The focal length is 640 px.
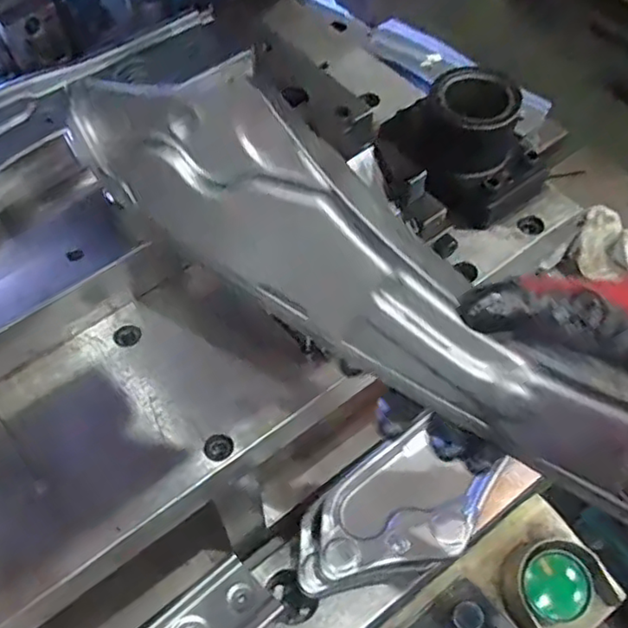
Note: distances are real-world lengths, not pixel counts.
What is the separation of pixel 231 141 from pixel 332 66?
0.364 m

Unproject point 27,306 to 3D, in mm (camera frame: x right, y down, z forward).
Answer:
(-218, -3, 475)

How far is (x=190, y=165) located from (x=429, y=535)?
0.374 m

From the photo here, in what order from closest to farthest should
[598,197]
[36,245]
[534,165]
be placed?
[36,245] < [534,165] < [598,197]

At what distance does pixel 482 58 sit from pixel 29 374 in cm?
208.2

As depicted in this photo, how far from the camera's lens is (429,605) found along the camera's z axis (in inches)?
23.32

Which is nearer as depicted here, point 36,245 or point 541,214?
point 36,245

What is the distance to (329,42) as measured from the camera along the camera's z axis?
648mm

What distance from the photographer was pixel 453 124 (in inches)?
20.78

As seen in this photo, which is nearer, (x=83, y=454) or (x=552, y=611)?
(x=83, y=454)

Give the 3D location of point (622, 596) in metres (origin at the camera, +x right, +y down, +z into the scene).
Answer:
(0.299, 0.277, 0.604)

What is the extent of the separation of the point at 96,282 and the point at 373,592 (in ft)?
1.256

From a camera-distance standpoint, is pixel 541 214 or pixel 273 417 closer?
pixel 273 417

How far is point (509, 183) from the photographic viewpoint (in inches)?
21.32

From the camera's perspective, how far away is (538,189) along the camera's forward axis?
55.7 centimetres

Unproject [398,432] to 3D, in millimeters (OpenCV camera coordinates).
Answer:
(47, 68, 356)

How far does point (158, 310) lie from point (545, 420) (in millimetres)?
300

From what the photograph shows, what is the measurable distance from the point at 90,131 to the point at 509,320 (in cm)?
24.4

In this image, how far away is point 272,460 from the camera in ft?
2.027

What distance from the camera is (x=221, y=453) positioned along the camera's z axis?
43.6 centimetres

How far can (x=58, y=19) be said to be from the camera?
584mm

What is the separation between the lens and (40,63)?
579 millimetres

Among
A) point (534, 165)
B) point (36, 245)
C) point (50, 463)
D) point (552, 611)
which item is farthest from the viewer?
point (552, 611)
